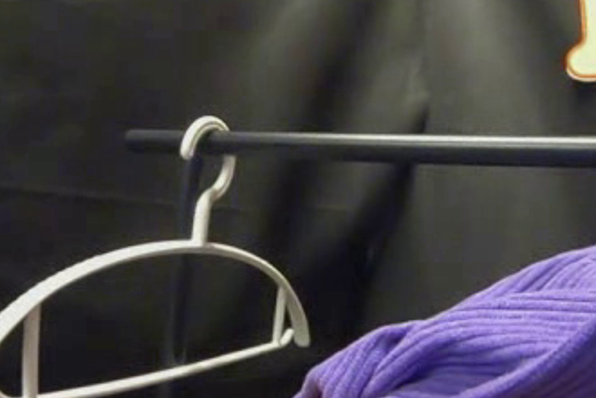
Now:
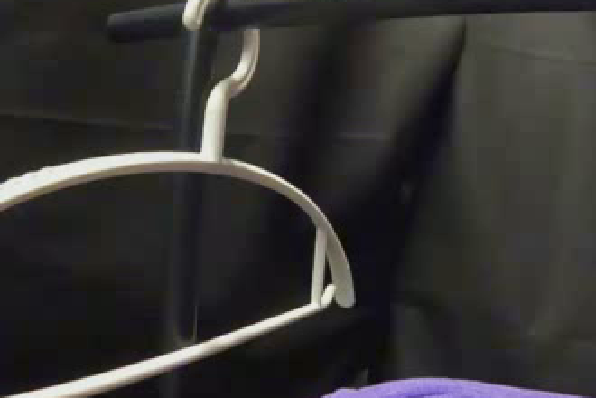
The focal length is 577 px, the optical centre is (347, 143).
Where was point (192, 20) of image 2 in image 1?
[186, 151]
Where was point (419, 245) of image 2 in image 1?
[379, 297]
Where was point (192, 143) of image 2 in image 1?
[186, 230]
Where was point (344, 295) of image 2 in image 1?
[300, 337]
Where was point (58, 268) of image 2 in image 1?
[79, 308]
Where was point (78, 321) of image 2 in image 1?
[92, 349]
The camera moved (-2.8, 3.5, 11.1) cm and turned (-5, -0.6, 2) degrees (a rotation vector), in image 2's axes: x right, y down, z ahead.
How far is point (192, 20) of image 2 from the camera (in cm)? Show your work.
Match in image 1: (186, 151)
Lens distortion: too large to triangulate
Estimated depth ~ 21.7 cm
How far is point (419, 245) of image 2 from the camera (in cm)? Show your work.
Match in image 1: (379, 297)
Lens distortion: too large to triangulate
Estimated depth ~ 68.8 cm
